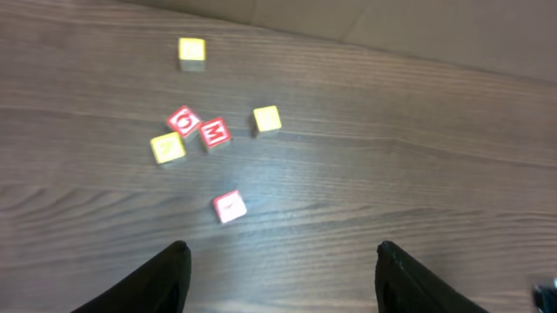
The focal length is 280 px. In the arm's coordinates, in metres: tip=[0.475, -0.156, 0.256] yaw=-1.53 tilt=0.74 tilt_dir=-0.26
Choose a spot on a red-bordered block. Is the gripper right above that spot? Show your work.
Red-bordered block: at (184, 122)
Where the gripper would land: (222, 235)
Offset right in the picture ≈ -0.052 m
Offset up in the picture ≈ 0.128 m
Picture right, in the arm's axes = (cos(yaw), sin(yaw)) = (cos(-1.53), sin(-1.53)) = (0.041, -0.999)
Picture up, in the arm's axes = (-sin(yaw), cos(yaw)) = (0.999, 0.041)
Move = offset right × picture right + offset up × picture up = -0.052 × (0.041, -0.999) + 0.128 × (0.999, 0.041) = (0.126, 0.057) m
Goal = tip + move = (0.475, -0.156) + (0.126, 0.057) = (0.601, -0.099) m
Length of the move = √(0.126² + 0.057²) = 0.138 m
Lined up (within 0.02 m)? 0.138 ≥ 0.02, so no
